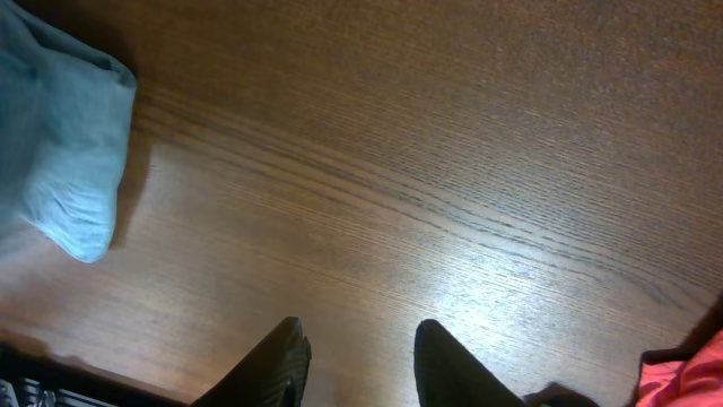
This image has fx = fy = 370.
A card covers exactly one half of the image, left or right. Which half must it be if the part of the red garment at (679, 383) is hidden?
right
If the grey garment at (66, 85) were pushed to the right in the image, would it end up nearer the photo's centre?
yes
